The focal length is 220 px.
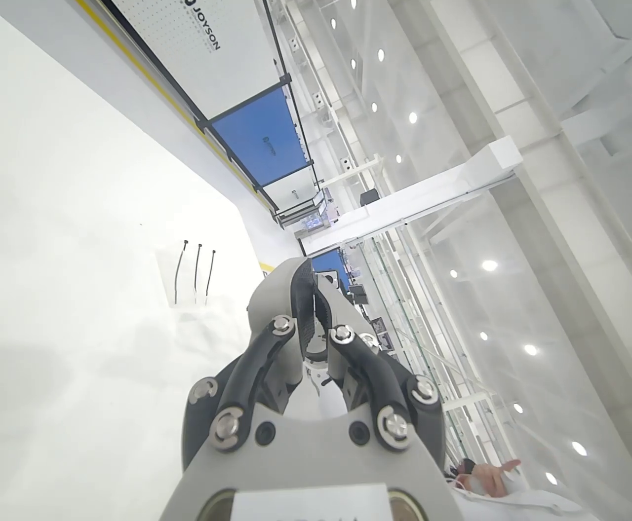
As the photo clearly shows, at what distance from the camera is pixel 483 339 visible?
3.79 meters

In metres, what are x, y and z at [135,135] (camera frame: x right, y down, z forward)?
(-0.289, -0.213, 0.369)

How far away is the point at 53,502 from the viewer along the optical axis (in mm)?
152

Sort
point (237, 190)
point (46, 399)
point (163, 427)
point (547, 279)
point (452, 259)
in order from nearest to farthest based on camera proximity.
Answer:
1. point (46, 399)
2. point (163, 427)
3. point (237, 190)
4. point (547, 279)
5. point (452, 259)

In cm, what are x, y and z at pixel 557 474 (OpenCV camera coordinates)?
(368.0, 311.2, 321.0)

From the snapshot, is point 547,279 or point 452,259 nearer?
point 547,279

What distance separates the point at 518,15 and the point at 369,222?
2.62m

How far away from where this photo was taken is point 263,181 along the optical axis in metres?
2.45

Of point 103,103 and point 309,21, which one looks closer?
point 103,103

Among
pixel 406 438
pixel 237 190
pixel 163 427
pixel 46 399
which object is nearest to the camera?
pixel 406 438

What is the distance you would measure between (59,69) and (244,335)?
0.47 metres

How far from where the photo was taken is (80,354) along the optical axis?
0.656ft

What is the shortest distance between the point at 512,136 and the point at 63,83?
12.161 feet

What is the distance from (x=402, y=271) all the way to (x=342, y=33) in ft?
16.35

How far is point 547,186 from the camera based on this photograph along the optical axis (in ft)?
7.88

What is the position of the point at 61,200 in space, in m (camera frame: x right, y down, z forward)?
(-0.254, -0.065, 0.228)

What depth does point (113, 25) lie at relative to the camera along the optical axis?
3.730 ft

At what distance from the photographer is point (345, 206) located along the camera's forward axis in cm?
447.9

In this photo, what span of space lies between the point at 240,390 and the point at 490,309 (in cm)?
461.5

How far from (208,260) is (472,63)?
393.2 centimetres

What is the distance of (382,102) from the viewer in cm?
410.8

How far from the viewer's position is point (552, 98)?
2311 millimetres
